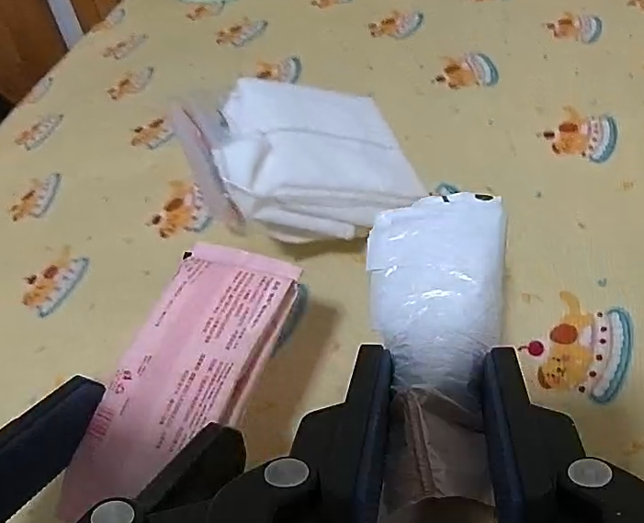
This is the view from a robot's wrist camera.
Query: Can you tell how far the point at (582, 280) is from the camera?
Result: Roughly 0.188 m.
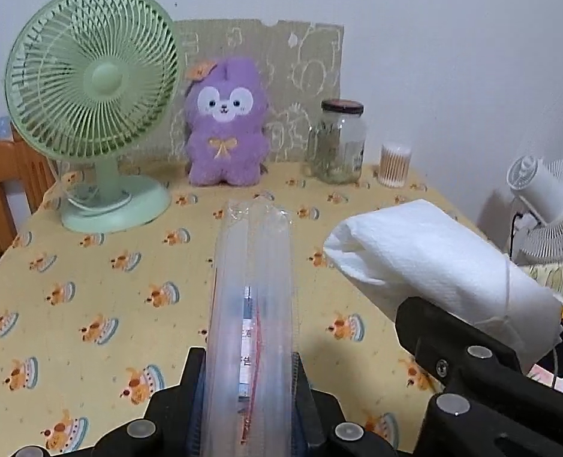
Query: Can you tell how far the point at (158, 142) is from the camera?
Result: Roughly 0.663 m.
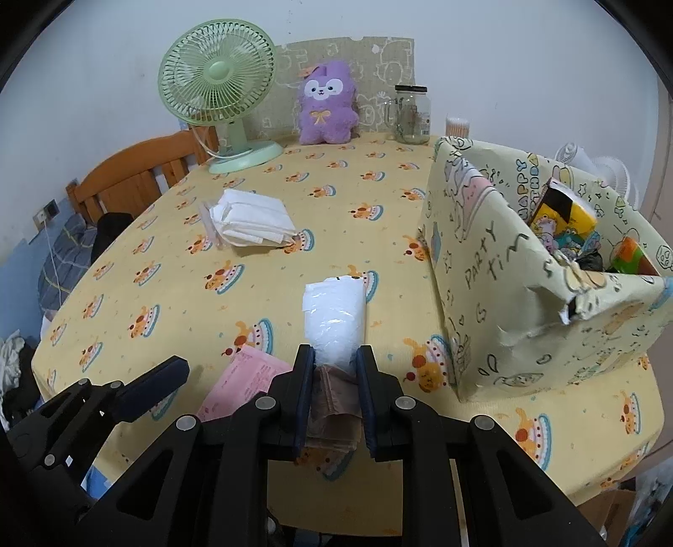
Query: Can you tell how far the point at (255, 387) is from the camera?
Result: Roughly 0.140 m.
